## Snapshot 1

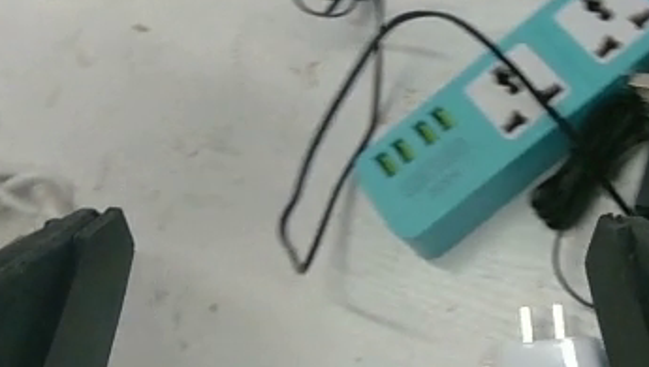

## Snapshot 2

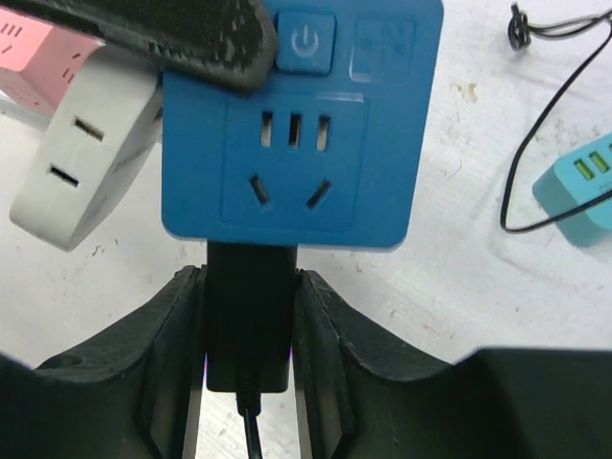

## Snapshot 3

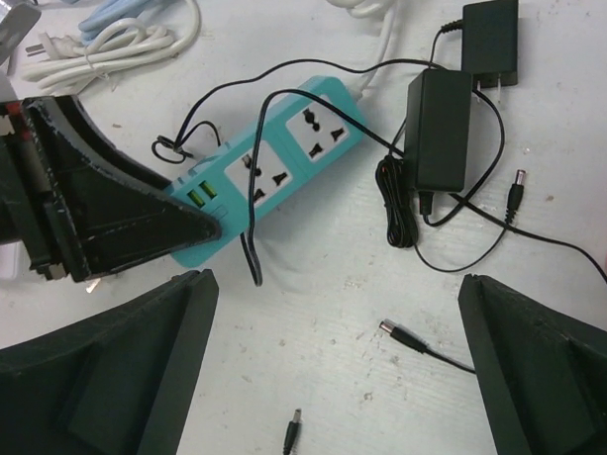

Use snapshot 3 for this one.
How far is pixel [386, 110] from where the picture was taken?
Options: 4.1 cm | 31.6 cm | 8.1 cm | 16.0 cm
31.6 cm

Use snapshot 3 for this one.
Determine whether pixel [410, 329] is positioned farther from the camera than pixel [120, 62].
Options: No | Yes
No

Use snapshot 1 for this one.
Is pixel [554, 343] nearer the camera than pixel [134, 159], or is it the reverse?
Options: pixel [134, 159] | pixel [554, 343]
pixel [554, 343]

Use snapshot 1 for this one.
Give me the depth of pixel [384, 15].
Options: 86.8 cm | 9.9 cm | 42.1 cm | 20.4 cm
42.1 cm

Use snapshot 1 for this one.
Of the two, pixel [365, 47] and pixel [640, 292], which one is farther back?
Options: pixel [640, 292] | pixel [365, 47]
pixel [365, 47]

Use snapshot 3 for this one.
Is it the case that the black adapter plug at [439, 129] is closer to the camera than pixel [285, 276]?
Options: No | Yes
Yes

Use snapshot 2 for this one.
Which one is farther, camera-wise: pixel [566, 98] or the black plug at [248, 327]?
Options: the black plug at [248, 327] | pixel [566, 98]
pixel [566, 98]

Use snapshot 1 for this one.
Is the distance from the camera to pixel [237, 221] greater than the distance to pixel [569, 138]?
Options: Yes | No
Yes

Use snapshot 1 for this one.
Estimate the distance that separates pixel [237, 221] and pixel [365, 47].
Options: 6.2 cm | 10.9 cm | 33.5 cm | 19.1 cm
10.9 cm

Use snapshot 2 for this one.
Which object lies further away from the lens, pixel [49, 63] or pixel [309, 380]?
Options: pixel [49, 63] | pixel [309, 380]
pixel [49, 63]

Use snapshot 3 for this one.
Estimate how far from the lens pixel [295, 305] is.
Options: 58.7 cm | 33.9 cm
33.9 cm

